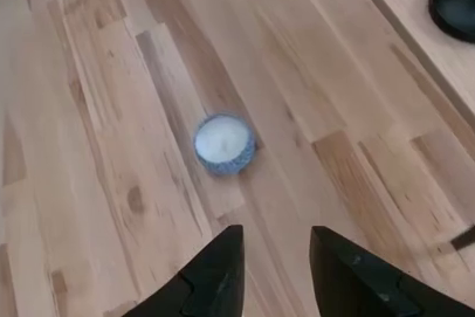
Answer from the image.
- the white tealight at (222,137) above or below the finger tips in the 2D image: above
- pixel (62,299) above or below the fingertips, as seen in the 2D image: below
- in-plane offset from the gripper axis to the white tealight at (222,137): 3.6 centimeters left, 4.6 centimeters down
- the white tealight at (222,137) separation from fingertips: 29.2 centimeters
